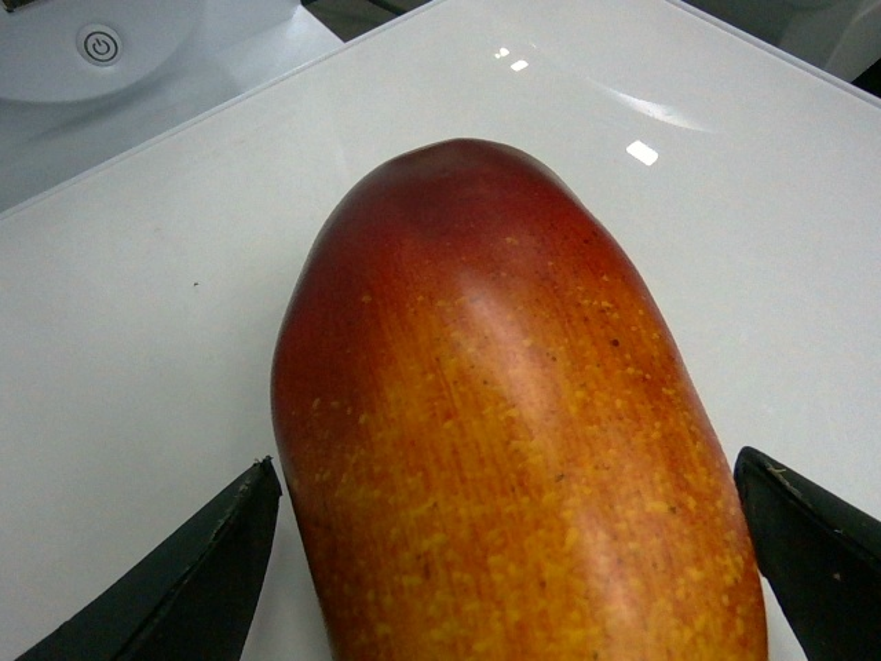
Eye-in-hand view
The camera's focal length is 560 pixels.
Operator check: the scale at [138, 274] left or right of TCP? left
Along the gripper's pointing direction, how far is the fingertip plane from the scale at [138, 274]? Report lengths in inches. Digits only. 2.8
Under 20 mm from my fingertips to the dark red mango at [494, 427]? No
